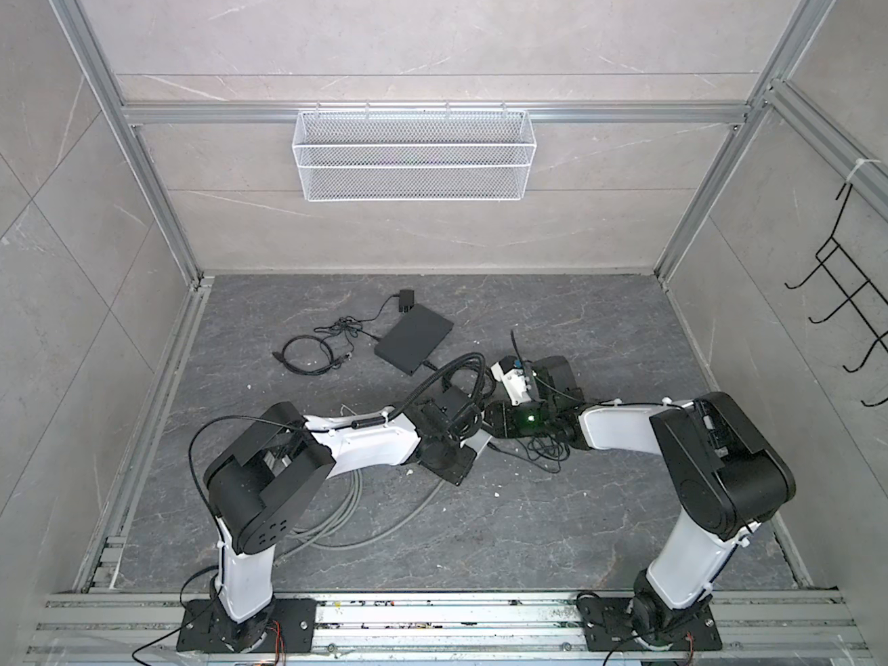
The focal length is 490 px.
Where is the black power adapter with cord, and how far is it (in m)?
(406, 298), 1.172 m
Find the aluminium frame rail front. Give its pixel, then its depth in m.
(788, 620), 0.765 m
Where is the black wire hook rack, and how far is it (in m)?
(833, 256), 0.776 m
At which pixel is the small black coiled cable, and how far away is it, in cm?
(280, 354), 106.6 cm
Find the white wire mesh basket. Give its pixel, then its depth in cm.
(457, 158), 90.9 cm
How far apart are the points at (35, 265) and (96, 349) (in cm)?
19.3
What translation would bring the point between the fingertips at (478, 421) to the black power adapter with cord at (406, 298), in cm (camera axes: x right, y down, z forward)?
-13.9, -24.5, 21.4
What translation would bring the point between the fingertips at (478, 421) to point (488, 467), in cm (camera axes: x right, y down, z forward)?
1.2, 7.9, -3.8
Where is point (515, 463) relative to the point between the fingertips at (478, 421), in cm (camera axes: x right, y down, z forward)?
6.4, 7.0, -3.9
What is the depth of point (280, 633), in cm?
73.8
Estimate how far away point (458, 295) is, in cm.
119.3
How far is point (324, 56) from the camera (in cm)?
87.0
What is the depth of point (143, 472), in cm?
92.9
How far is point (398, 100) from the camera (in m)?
0.930
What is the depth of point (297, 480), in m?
0.479
